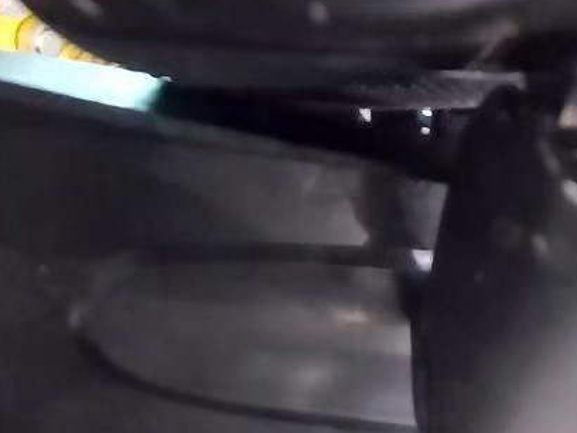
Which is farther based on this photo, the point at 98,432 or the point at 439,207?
the point at 98,432

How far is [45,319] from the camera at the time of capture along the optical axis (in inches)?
4.11

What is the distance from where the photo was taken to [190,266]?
0.322 ft

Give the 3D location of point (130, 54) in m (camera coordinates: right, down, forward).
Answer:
(-0.022, -0.023, 0.064)

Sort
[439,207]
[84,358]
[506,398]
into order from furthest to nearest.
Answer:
[84,358] → [439,207] → [506,398]

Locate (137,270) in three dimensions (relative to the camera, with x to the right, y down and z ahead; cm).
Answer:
(-3.2, 1.2, 10.0)

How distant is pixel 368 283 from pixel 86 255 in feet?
0.200

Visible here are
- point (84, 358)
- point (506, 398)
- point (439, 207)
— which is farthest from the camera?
point (84, 358)

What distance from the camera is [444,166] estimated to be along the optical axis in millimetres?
85

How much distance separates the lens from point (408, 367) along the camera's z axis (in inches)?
3.82

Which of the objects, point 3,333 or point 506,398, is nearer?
point 506,398

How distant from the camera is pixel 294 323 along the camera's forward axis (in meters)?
0.099

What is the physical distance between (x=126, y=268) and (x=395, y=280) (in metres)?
0.059

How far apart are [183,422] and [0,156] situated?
7.2 cm

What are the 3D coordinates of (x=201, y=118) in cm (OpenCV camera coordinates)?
(-1.6, -1.9, 8.5)

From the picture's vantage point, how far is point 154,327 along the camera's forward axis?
4.04 inches

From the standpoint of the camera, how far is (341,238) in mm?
92

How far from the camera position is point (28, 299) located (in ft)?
0.339

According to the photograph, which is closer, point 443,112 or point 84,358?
point 443,112

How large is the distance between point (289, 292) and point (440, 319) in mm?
36

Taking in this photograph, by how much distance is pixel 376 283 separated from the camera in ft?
0.307

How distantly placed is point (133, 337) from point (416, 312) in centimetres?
6.4
